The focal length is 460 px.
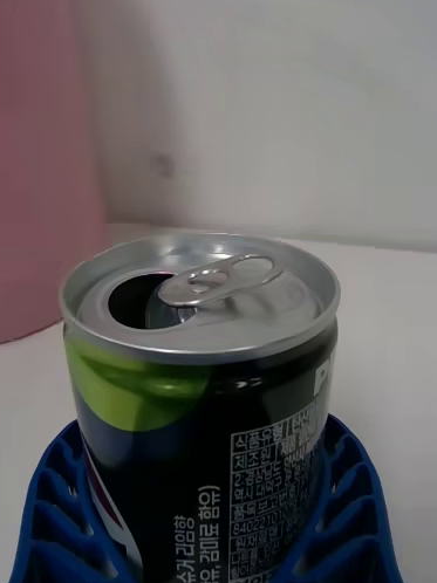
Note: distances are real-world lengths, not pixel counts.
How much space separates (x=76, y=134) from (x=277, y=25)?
0.132 m

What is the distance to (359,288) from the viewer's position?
0.288 meters

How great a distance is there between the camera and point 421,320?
0.264 m

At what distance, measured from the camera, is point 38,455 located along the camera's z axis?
0.200 meters

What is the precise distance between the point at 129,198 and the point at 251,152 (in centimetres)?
10.4

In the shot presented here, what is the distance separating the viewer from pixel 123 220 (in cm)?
36.8

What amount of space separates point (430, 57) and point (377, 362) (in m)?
0.172

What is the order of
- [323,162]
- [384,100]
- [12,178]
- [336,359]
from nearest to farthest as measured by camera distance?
[12,178] < [336,359] < [384,100] < [323,162]

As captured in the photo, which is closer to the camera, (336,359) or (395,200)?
(336,359)

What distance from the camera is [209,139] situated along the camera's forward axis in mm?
311

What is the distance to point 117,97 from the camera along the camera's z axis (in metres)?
0.306

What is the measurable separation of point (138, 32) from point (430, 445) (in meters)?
0.278

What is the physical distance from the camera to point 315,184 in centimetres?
31.4

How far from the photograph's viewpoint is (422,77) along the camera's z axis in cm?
26.0

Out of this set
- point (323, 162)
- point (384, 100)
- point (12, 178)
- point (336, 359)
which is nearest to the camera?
point (12, 178)

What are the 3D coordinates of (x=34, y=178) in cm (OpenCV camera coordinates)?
(-9.1, -5.6, 22.2)

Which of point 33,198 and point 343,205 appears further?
point 343,205

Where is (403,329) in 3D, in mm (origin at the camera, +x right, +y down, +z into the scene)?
(102, 21, 258)

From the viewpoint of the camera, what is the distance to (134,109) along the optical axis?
1.014 ft

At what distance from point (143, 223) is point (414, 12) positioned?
22.8 centimetres

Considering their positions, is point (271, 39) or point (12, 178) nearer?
point (12, 178)

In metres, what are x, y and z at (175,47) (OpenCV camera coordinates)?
(-0.027, -0.154, 0.279)

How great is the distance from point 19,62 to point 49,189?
2.44 inches
